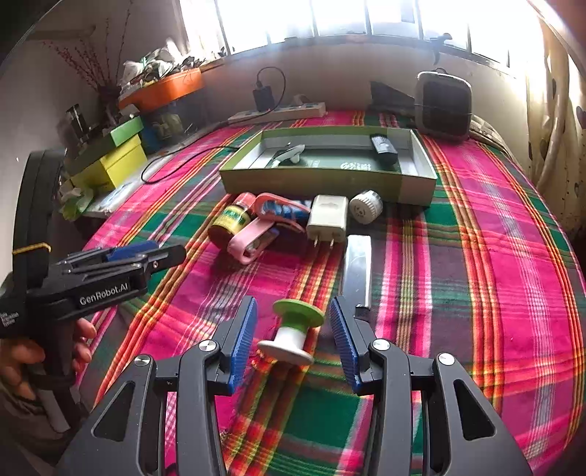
If I'm looking through this camera, how far away is pixel column 140, row 198?
Answer:
Approximately 13.5 in
If I'm looking through this camera, how far away is pixel column 168, row 295?
Answer:
Approximately 7.1 in
If I'm looking through this camera, how far away is pixel column 211, row 416?
Answer:
Approximately 1.9 in
If I'm looking through this camera, how far away is pixel column 452, row 249?
Answer:
Approximately 6.4 in
If I'm looking through this camera, how far away is pixel column 127, row 147?
Answer:
Approximately 17.1 in
If I'm looking through this camera, how far away is pixel column 200, row 154?
Answer:
Approximately 16.6 in
